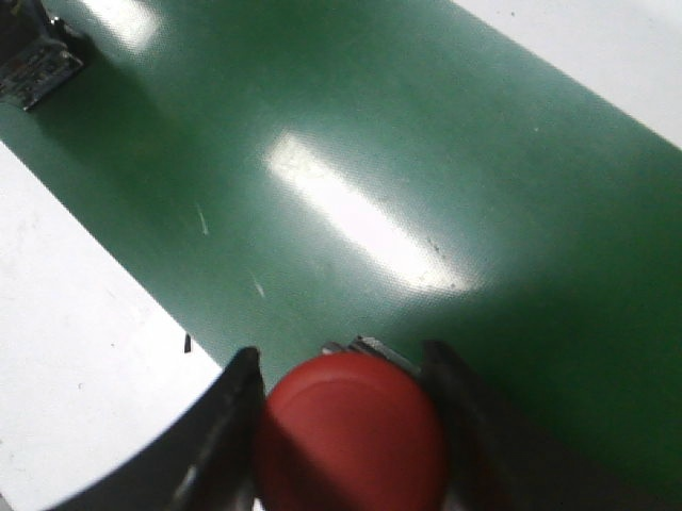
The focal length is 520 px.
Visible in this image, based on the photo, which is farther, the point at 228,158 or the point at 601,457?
the point at 228,158

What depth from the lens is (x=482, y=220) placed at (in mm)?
168

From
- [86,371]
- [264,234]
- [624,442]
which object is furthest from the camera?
[86,371]

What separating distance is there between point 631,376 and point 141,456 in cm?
13.7

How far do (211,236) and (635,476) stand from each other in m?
0.153

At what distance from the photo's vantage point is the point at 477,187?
17.0 centimetres

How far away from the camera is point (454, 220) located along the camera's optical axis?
171 millimetres

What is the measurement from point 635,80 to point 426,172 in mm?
121

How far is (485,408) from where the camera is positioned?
0.084 m

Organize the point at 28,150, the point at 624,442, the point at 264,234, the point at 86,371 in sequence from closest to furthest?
the point at 624,442 < the point at 264,234 < the point at 28,150 < the point at 86,371

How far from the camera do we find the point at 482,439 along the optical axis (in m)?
0.076

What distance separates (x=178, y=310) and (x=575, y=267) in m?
0.134

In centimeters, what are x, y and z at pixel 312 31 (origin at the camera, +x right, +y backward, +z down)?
(-0.9, -19.2, -7.7)

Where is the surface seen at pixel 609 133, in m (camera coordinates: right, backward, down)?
(0.083, -0.162, -0.034)

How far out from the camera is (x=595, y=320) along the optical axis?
157 millimetres

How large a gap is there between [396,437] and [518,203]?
10.2 cm

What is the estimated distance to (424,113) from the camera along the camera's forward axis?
0.582 ft

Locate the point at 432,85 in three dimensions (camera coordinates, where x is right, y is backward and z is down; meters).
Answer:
(0.032, -0.178, -0.053)

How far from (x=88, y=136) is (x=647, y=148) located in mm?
199

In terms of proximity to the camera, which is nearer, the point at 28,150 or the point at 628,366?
the point at 628,366

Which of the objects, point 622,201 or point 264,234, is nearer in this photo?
point 622,201

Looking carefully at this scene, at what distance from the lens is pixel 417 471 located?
86 mm

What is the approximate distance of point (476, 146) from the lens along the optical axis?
0.564 feet
